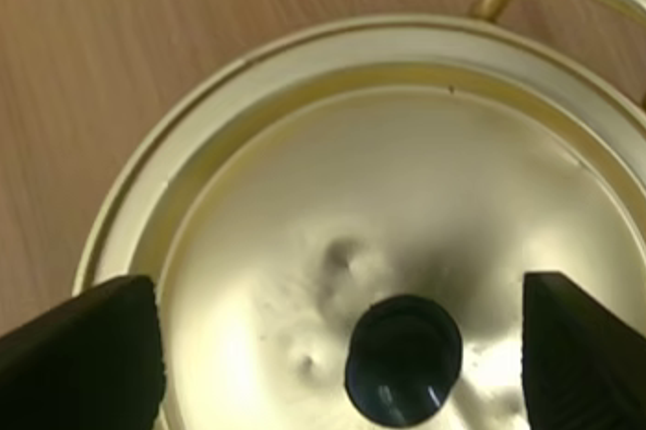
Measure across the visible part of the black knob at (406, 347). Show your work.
Physical size ≈ 2.9 cm
Opposite edges: (391, 427), (417, 296)
Apparent size = √((417 - 391)² + (427 - 296)²) = 134 px
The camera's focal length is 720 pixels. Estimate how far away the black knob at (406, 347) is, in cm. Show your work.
Distance from the camera = focal length · physical size / apparent size = 720 · 2.9 / 134 = 15.6 cm
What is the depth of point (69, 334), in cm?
9.6
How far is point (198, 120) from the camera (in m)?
0.188
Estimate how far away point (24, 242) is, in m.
0.258
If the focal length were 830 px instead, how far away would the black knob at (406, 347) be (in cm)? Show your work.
Distance from the camera = focal length · physical size / apparent size = 830 · 2.9 / 134 = 18.0 cm
